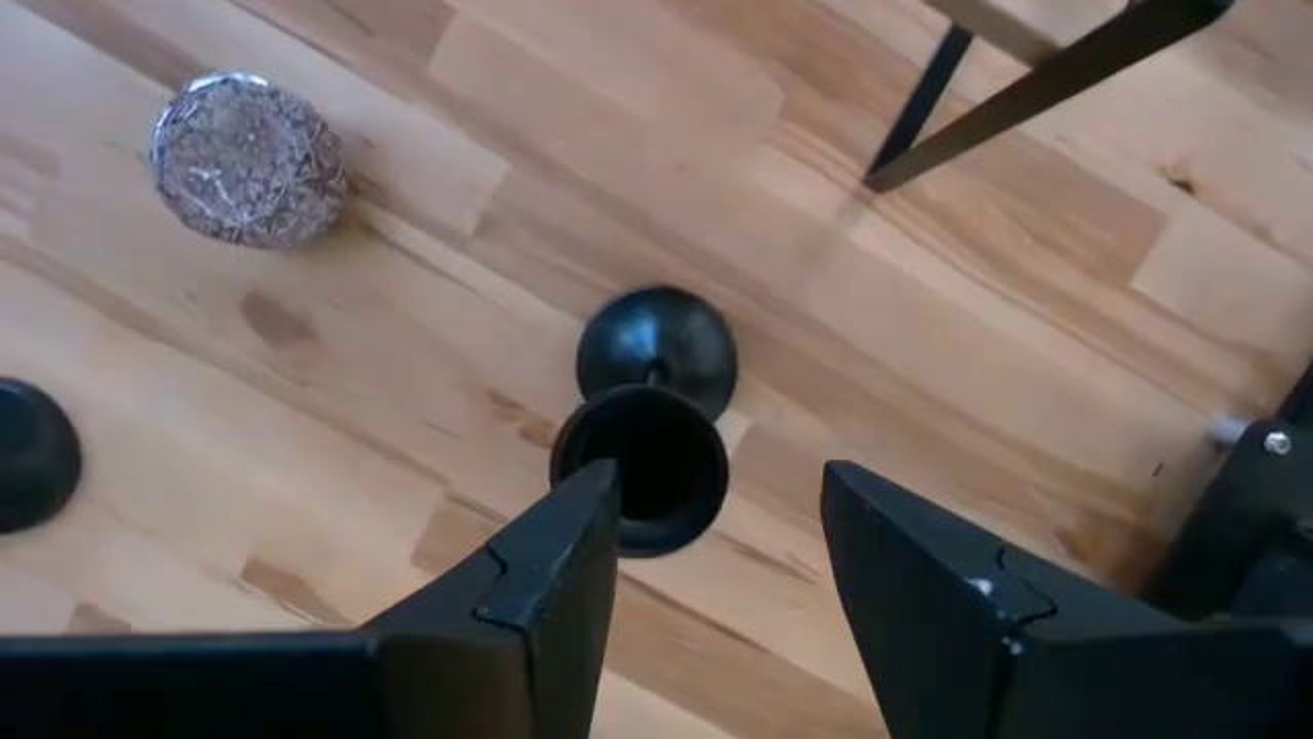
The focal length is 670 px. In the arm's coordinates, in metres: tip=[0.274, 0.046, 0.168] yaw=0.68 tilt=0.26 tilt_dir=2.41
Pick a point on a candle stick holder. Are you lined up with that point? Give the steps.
Candle stick holder: at (659, 356)
Where the gripper would land: (711, 371)
Error right in the image: about -0.023 m
Error up in the image: about 0.007 m
Image right, in the arm's axes = (cos(yaw), sin(yaw)) = (cos(0.68), sin(0.68)) = (0.778, 0.629)
Image up, in the arm's axes = (-sin(yaw), cos(yaw)) = (-0.629, 0.778)
Move = error right * image right + error up * image up = -0.023 * (0.778, 0.629) + 0.007 * (-0.629, 0.778) = (-0.022, -0.009) m
Goal = tip + move = (0.274, 0.046) + (-0.022, -0.009) = (0.252, 0.037) m
Distance to move = sqrt((-0.022)^2 + (-0.009)^2) = 0.024 m
Lined up (within 0.02 m)? 0.024 >= 0.02, so no
